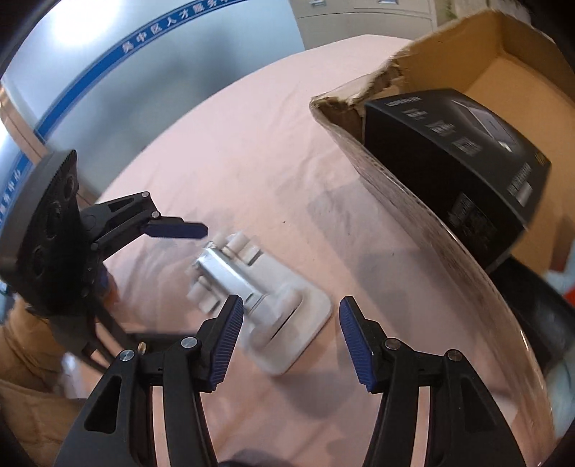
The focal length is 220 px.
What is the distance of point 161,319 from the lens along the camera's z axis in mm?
159

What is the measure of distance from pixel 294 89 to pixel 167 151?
0.791 ft

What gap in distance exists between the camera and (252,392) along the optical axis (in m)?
0.116

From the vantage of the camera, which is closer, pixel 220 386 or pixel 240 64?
pixel 220 386

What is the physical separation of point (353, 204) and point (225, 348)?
12.7cm

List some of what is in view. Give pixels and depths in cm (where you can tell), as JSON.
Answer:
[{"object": "stand", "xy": [266, 298], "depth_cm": 13.5}, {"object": "black carton", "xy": [460, 158]}]

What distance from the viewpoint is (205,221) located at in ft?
0.644

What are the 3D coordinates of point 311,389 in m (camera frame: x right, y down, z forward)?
(0.011, 0.082, 0.109)

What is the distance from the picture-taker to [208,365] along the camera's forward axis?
0.067 meters

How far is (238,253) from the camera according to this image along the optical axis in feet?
0.518

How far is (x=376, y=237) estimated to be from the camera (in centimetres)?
14.0

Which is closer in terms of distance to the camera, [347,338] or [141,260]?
[347,338]

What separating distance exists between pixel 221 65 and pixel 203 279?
4.153ft

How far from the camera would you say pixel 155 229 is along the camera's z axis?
144 millimetres

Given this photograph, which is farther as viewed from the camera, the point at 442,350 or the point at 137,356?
the point at 442,350

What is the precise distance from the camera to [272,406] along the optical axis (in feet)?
0.357

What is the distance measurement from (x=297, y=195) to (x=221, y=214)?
0.071m

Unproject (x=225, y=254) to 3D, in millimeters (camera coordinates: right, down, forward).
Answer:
(-49, 6, 158)
